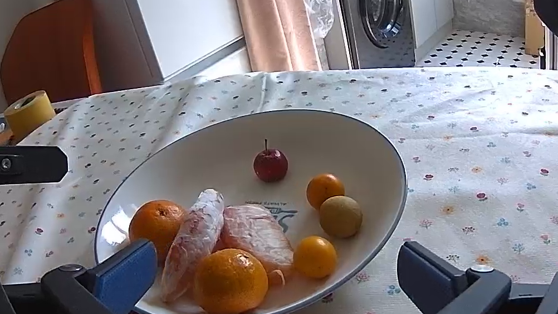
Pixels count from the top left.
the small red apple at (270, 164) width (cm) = 2.7
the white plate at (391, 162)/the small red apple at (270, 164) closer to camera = white plate
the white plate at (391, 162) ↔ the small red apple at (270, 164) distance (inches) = 3.9
